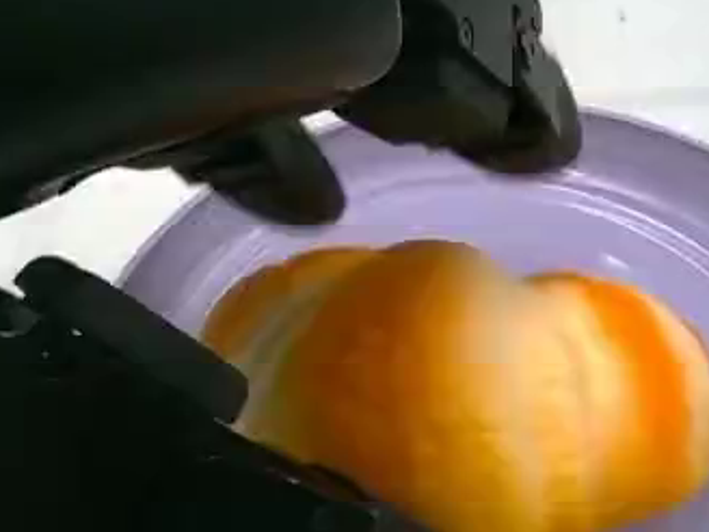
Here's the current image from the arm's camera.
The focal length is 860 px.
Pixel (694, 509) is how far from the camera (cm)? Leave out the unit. 18.6
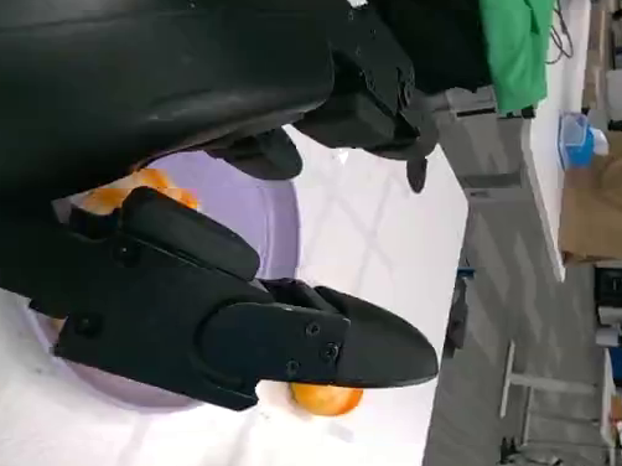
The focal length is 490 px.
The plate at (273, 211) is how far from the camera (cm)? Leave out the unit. 35.8
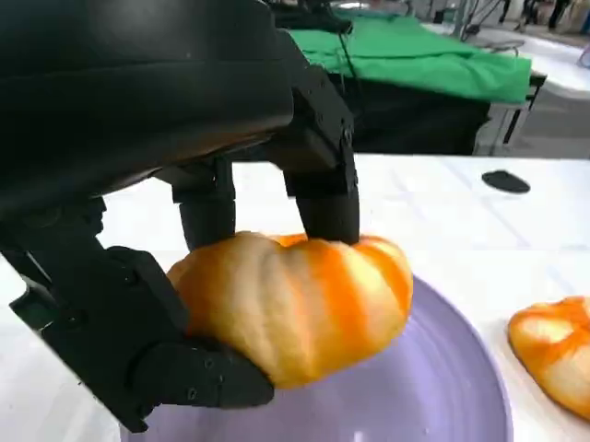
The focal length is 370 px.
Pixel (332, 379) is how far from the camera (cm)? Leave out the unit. 21.0
